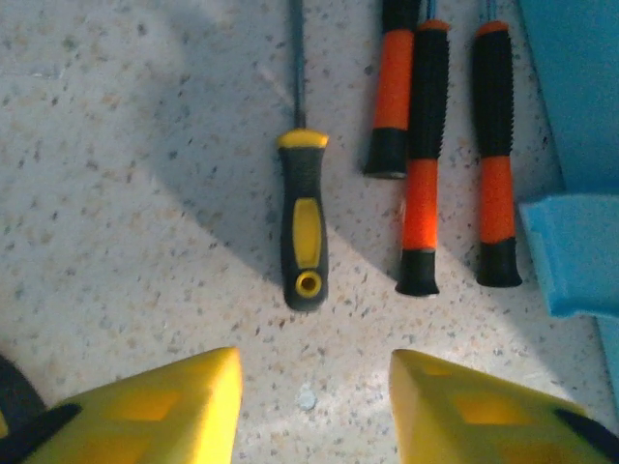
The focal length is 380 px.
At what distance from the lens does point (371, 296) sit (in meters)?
0.14

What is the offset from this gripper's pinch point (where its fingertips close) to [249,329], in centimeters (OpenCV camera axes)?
(-2.3, 0.1, 4.4)

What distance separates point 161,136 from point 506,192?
0.402 feet

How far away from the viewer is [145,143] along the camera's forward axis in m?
0.12

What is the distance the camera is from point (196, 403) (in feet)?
0.21

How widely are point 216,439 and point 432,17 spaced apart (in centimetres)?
14.2

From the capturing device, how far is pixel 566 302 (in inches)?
5.60

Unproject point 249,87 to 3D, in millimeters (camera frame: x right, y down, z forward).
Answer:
(-20, -49, 127)

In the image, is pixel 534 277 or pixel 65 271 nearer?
pixel 65 271

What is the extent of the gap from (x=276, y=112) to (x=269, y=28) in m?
0.03

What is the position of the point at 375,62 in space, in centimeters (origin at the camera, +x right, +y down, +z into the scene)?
(2.4, -6.0, 13.3)

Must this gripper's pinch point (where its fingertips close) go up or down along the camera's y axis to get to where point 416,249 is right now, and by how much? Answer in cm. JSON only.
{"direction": "up", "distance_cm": 2.8}

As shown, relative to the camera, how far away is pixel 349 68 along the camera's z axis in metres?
0.13

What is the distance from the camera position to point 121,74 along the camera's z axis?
0.393ft

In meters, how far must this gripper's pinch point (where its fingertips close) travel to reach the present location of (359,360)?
0.06

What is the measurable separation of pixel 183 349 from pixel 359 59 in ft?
0.39

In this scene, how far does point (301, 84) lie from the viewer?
0.415ft

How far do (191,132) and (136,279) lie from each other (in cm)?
5.3

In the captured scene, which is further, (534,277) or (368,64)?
(534,277)

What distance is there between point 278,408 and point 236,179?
0.09 meters

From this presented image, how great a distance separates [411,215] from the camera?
0.437 feet

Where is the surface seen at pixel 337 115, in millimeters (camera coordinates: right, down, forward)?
(10, -41, 133)

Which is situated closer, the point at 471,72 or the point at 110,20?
the point at 110,20

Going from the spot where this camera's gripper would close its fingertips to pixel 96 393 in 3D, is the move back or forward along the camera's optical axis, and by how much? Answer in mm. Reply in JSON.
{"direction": "back", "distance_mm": 26}

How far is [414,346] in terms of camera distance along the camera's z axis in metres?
0.15
